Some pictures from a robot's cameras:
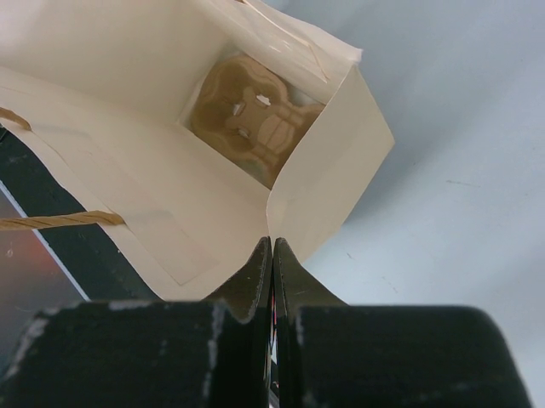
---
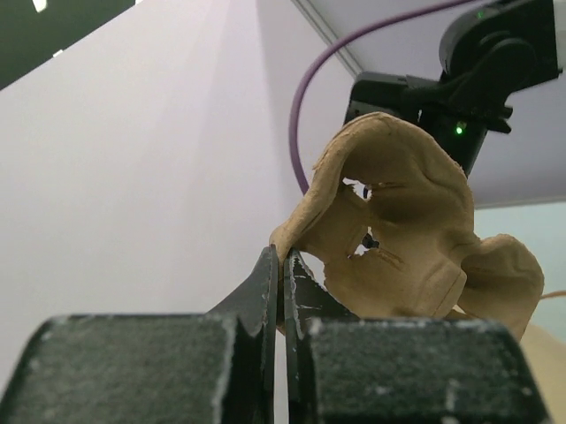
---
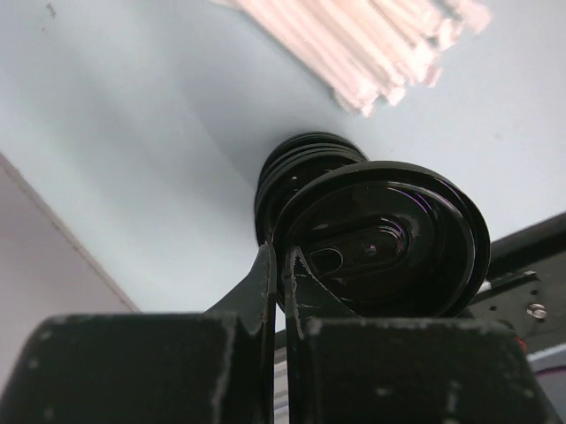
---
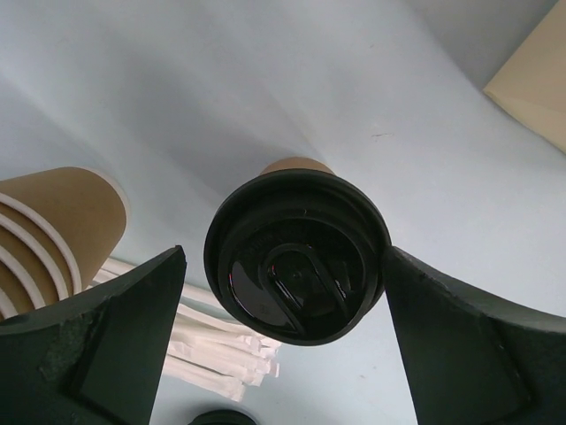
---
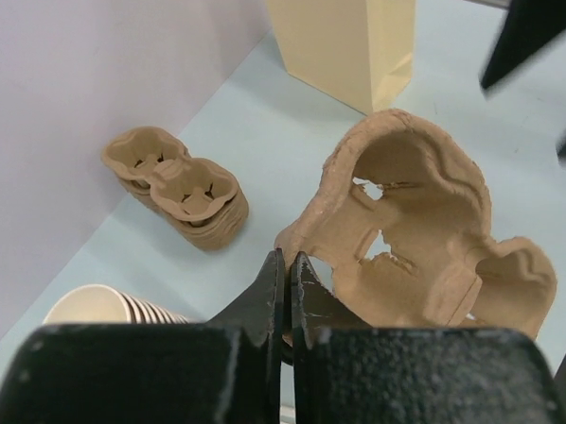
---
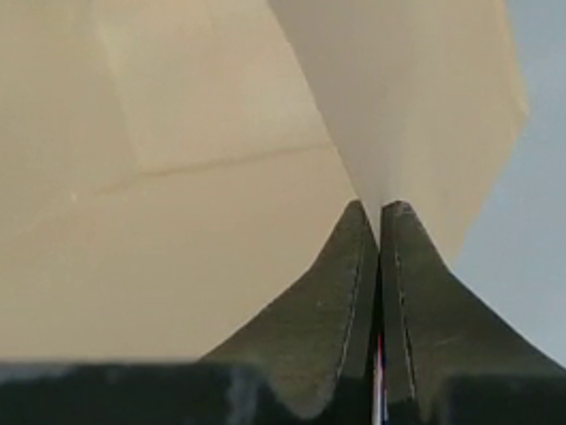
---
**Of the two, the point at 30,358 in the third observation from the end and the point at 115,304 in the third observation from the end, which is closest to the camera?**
the point at 30,358 in the third observation from the end

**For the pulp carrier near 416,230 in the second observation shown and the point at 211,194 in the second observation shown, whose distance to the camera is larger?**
the point at 211,194 in the second observation shown

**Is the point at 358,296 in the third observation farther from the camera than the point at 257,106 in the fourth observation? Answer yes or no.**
no

